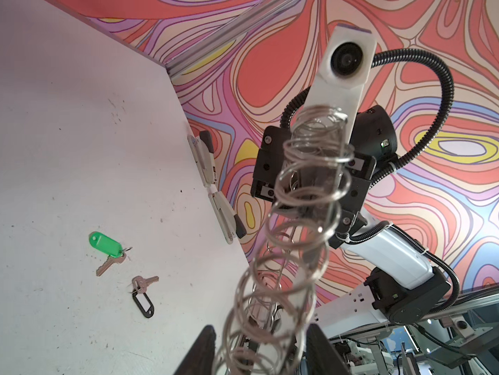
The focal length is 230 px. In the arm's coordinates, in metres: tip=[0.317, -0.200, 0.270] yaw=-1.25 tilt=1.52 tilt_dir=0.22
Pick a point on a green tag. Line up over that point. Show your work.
Green tag: at (106, 243)
Spot straight below the gripper: left of the picture
Offset right in the picture ~ 0.022 m
Offset up in the picture ~ 0.201 m
Picture right, in the arm's axes = (cos(yaw), sin(yaw)) = (cos(-1.25), sin(-1.25)) = (0.315, -0.949)
Picture up, in the arm's axes = (-sin(yaw), cos(yaw)) = (0.949, 0.315)
Move = offset right * picture right + offset up * picture up = 0.022 * (0.315, -0.949) + 0.201 * (0.949, 0.315) = (0.198, 0.042) m
Target = tip + move = (0.317, -0.200) + (0.198, 0.042) = (0.515, -0.158) m
Distance to move = sqrt(0.198**2 + 0.042**2) = 0.202 m
Lined up to begin with (within 0.02 m)? 0.202 >= 0.02, so no
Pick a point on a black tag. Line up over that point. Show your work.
Black tag: at (144, 301)
Spot straight below the gripper: left of the picture
Offset right in the picture ~ 0.118 m
Offset up in the picture ~ 0.175 m
Picture right, in the arm's axes = (cos(yaw), sin(yaw)) = (cos(-1.25), sin(-1.25)) = (0.315, -0.949)
Picture up, in the arm's axes = (-sin(yaw), cos(yaw)) = (0.949, 0.315)
Move = offset right * picture right + offset up * picture up = 0.118 * (0.315, -0.949) + 0.175 * (0.949, 0.315) = (0.203, -0.057) m
Target = tip + move = (0.317, -0.200) + (0.203, -0.057) = (0.520, -0.257) m
Distance to move = sqrt(0.203**2 + (-0.057)**2) = 0.211 m
Lined up to begin with (within 0.02 m)? 0.211 >= 0.02, so no
